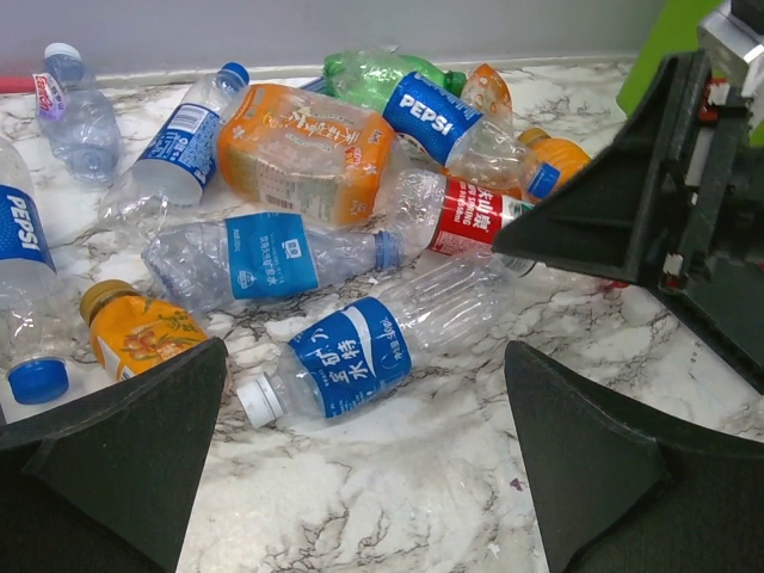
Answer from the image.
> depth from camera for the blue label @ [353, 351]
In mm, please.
307
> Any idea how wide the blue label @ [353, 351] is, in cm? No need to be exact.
7
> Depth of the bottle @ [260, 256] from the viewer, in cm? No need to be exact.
36
